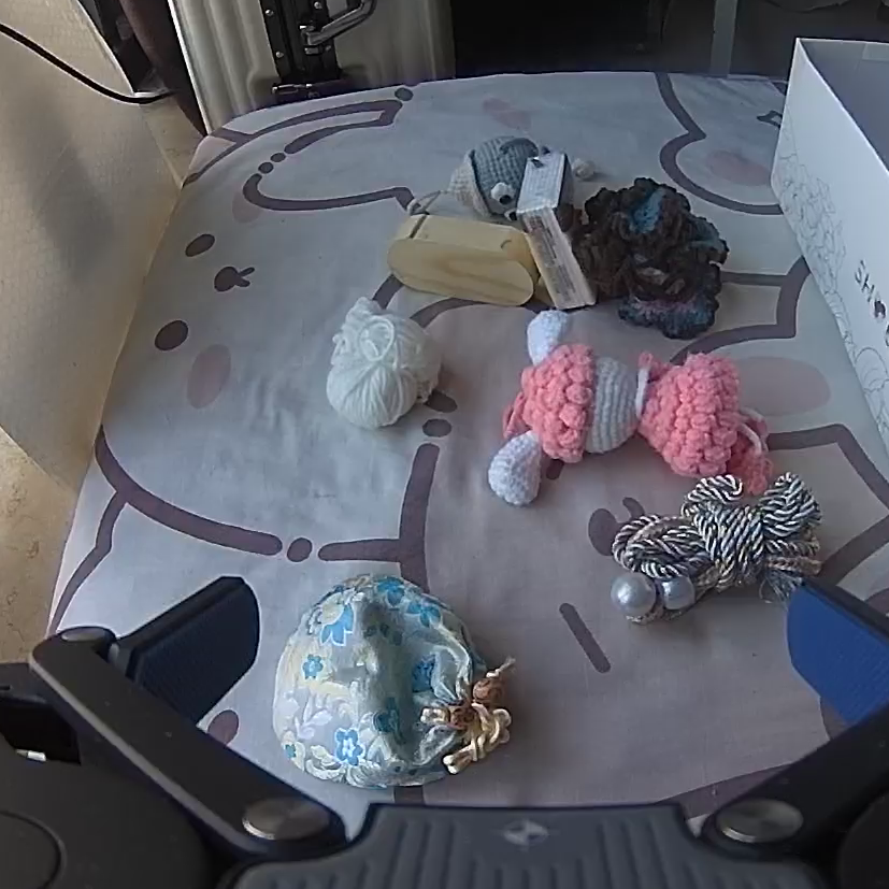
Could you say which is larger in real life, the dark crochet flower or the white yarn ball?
dark crochet flower
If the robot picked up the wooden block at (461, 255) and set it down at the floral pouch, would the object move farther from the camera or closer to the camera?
closer
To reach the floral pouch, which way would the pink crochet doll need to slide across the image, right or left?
left
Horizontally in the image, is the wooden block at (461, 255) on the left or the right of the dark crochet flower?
left
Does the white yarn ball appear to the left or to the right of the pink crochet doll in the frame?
left
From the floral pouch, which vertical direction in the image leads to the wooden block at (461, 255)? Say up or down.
up
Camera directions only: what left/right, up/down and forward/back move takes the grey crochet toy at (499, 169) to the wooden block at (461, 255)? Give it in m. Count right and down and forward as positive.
[-0.020, 0.063, -0.042]
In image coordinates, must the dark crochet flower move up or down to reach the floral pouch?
down
